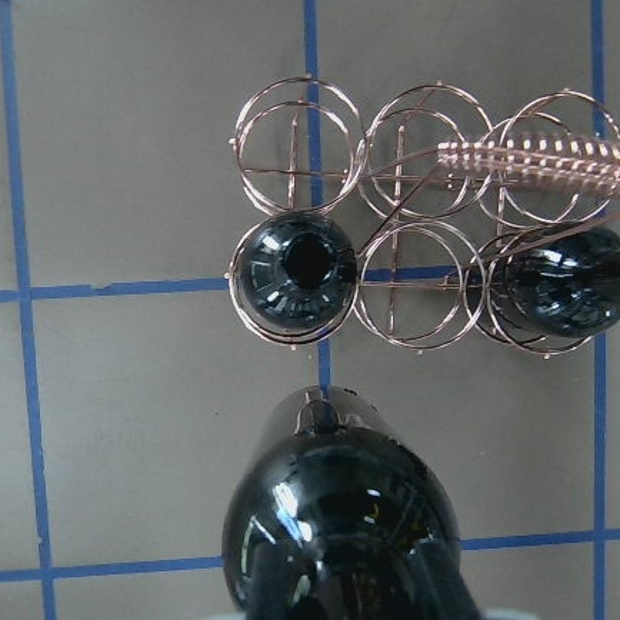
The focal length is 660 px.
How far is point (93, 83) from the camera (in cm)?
52.8
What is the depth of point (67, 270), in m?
0.541
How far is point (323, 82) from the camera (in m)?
0.535
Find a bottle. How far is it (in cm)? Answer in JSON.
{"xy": [573, 287], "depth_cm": 37.9}
